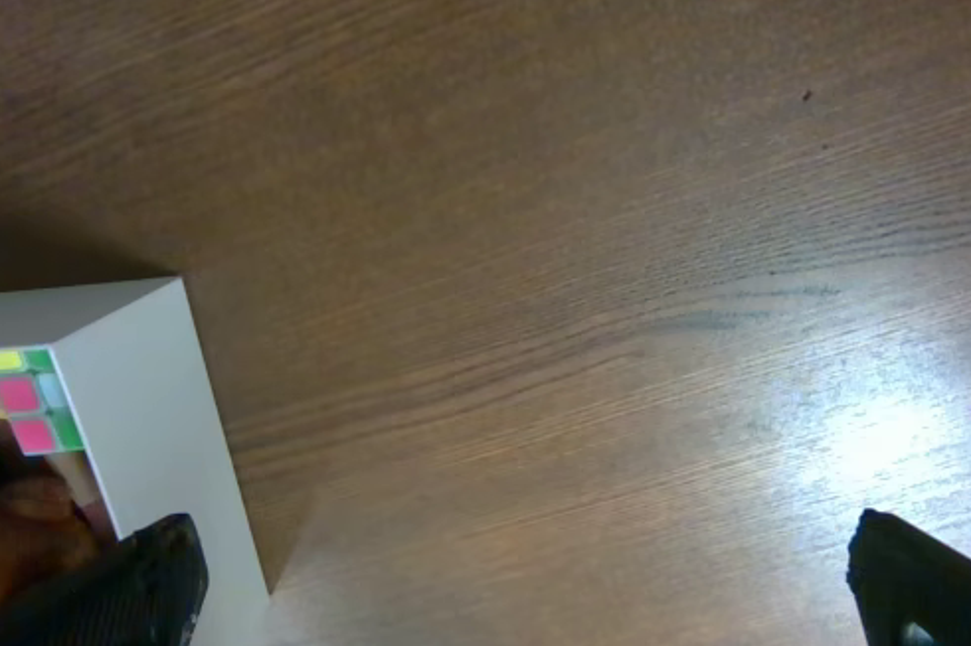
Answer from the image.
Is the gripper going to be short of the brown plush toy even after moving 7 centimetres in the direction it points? yes
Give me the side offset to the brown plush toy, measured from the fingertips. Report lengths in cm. left by 23.2 centimetres
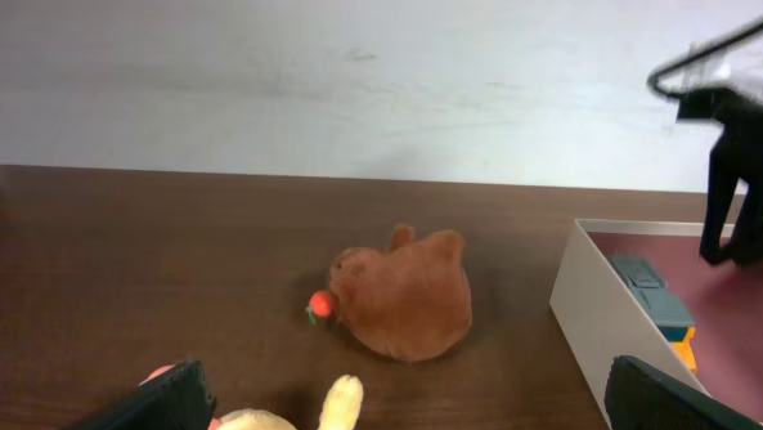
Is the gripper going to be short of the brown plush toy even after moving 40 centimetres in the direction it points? no
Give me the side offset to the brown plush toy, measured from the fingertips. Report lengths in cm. left by 0.9 centimetres
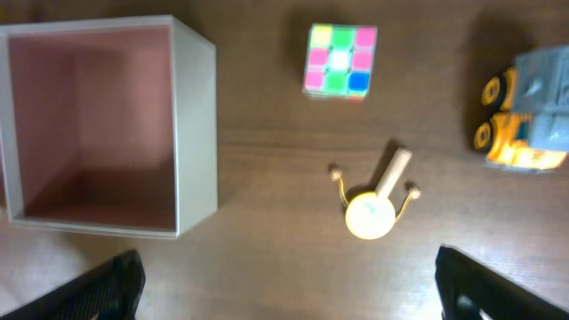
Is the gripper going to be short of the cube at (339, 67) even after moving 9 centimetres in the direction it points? yes
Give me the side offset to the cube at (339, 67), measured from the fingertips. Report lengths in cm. right by 4.9 centimetres
